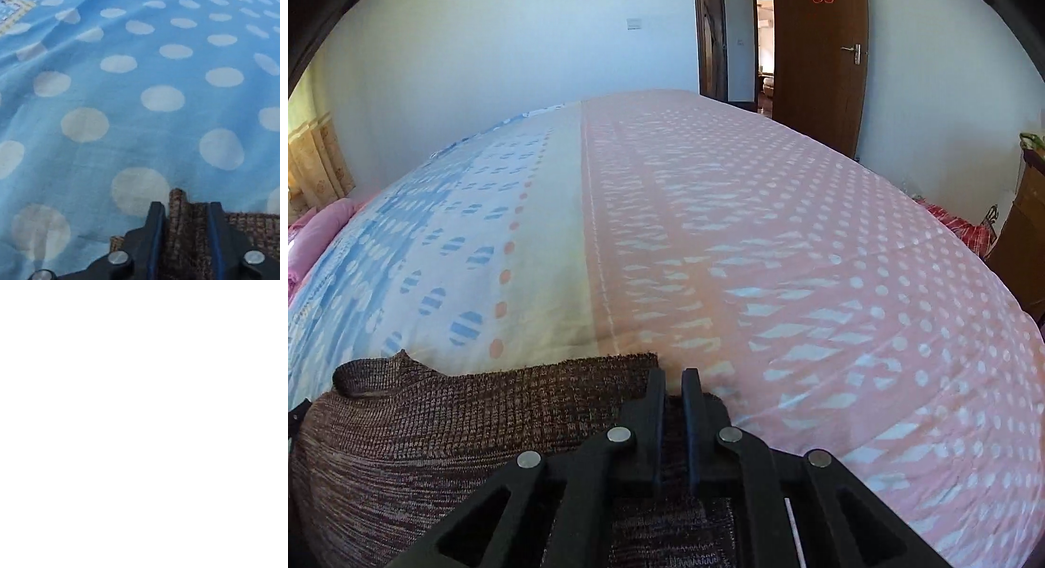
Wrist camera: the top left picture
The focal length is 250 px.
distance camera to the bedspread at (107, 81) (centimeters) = 19
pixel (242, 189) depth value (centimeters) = 13
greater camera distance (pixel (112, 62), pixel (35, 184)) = pixel (112, 62)
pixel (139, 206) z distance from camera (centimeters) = 13
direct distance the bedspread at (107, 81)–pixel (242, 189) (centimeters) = 12
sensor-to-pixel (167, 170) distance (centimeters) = 14
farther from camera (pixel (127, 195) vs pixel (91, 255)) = pixel (127, 195)
